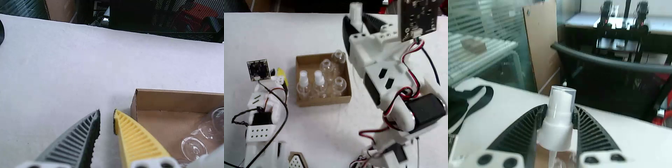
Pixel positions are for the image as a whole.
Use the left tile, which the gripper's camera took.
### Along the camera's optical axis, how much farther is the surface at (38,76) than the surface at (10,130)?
4.6 cm

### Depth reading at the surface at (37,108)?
23.0 cm

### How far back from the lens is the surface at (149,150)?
9.6 cm

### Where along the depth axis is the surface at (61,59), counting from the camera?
27.9 cm

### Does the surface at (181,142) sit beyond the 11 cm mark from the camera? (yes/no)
yes

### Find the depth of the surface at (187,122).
24.5 cm

